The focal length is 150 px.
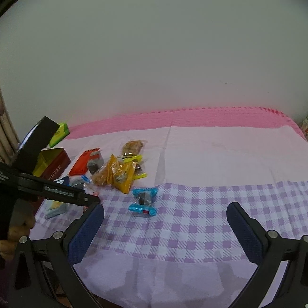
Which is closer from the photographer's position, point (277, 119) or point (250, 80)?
point (277, 119)

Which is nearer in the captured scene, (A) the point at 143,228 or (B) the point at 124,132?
(A) the point at 143,228

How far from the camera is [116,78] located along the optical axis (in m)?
0.532

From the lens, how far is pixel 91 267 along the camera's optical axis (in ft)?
0.517

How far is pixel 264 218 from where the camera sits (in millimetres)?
168

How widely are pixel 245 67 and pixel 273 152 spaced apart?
364mm

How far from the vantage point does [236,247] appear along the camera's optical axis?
0.148 meters

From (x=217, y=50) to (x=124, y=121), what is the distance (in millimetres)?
462

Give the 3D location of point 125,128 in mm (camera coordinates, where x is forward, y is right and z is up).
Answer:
(521, -104, 95)

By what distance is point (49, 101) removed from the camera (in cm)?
61.9

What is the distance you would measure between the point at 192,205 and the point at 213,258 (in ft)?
0.321

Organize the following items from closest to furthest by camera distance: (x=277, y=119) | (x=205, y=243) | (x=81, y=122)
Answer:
(x=205, y=243) < (x=277, y=119) < (x=81, y=122)

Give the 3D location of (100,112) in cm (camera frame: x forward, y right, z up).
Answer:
(63.4, -25.2, 19.6)

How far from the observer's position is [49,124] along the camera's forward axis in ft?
0.520

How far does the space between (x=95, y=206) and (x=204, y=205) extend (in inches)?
7.30

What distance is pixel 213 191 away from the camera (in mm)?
239

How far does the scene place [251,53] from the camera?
37.0cm
